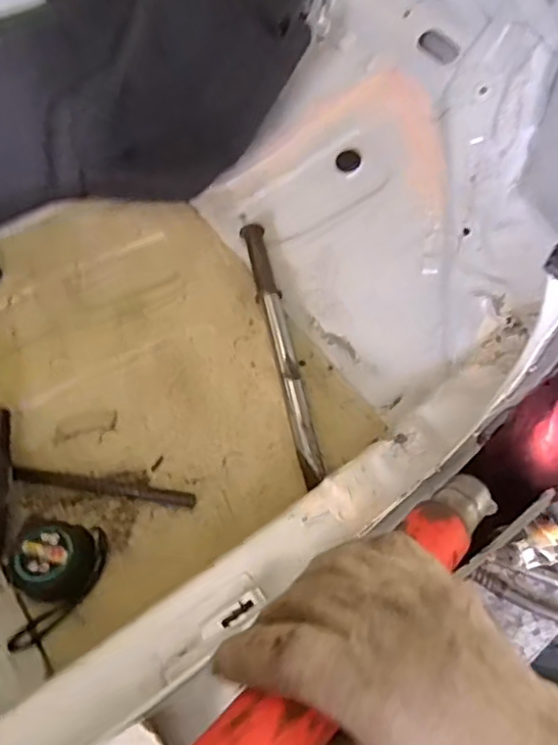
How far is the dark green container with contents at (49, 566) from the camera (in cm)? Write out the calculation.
Endpoints: (5, 561), (104, 561)
True span ≈ 8.6 cm
Span in the image = 104 − 5 = 99 px
Focal length ≈ 610 px
Distance from the camera = focal length × true span / span in the image = 610 × 8.6 / 99 = 53.0 cm
